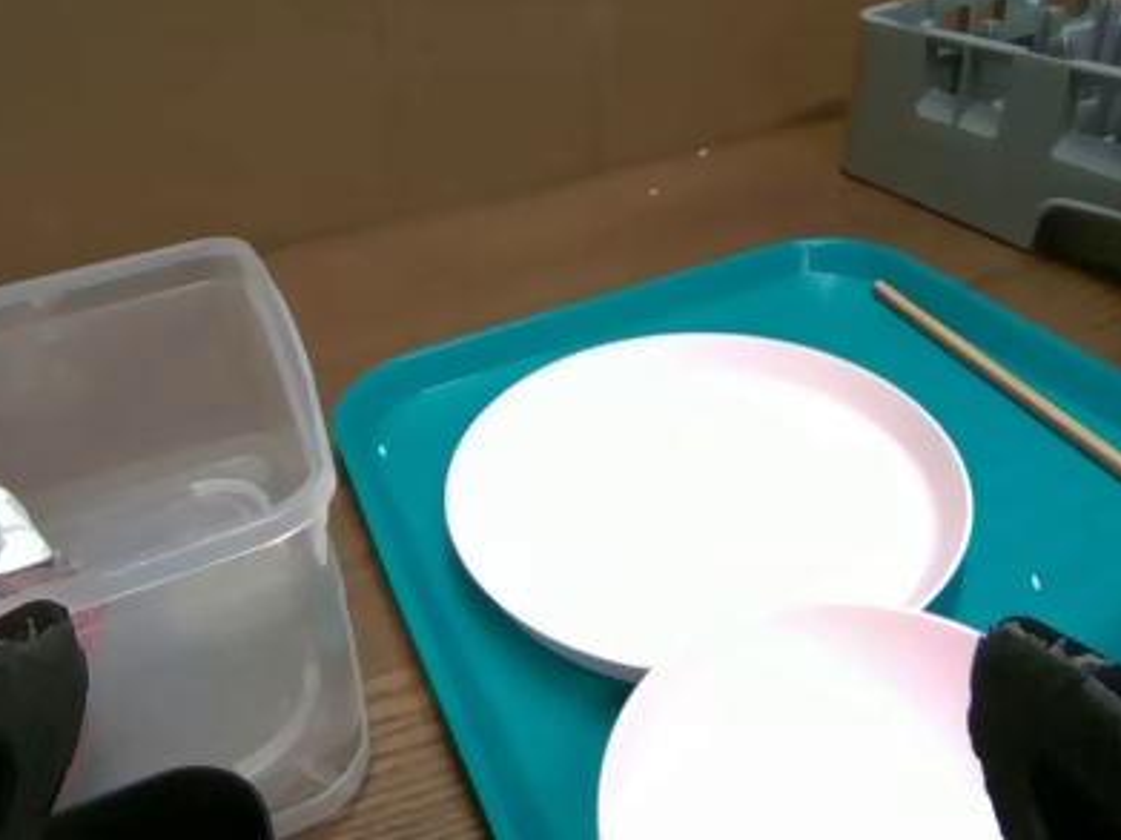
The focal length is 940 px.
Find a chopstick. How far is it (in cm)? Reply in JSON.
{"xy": [1059, 417], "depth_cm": 37.1}
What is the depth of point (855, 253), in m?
0.49
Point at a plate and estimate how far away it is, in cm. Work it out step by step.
Position in the image: (703, 483)
Edges: (461, 554), (941, 429)
Apparent size = √((941 − 461)² + (554 − 429)²) = 496 px
Actual size ≈ 18.5 cm
Distance = focal length × actual size ÷ apparent size = 940 × 18.5 ÷ 496 = 35.1 cm
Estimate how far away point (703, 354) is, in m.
0.41
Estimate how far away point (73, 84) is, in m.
0.53
